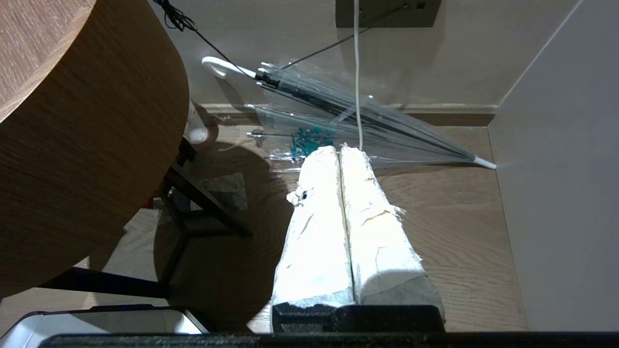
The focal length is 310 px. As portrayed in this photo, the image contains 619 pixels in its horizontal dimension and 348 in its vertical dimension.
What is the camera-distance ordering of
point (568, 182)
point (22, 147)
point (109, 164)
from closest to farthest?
point (22, 147) → point (109, 164) → point (568, 182)

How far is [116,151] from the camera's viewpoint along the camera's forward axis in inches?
10.48

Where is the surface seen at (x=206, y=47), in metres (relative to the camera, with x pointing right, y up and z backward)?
(-0.214, 0.266, -0.636)

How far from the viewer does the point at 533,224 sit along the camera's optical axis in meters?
0.62

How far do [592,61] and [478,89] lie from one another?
24.5 cm

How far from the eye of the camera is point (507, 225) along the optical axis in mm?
717

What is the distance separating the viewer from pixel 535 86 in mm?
609

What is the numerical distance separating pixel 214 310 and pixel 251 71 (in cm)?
54.6

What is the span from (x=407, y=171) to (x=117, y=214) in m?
0.66

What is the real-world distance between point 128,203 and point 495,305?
2.389 feet

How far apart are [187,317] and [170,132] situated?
0.28 m

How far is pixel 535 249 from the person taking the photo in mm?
614

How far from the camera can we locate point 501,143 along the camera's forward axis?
2.446ft

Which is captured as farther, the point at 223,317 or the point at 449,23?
the point at 223,317

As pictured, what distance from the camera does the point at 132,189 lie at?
11.72 inches

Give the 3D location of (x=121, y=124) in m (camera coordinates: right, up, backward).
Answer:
(-0.160, 0.044, -0.262)

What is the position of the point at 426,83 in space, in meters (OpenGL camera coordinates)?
(0.265, 0.212, -0.705)

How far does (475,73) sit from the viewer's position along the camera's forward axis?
0.66 meters

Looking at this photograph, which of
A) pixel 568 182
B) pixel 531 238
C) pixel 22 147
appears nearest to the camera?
pixel 22 147

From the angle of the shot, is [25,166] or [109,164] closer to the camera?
[25,166]

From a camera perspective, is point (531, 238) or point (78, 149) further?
point (531, 238)

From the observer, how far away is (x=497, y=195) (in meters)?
0.75

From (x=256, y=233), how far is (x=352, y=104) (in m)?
0.39
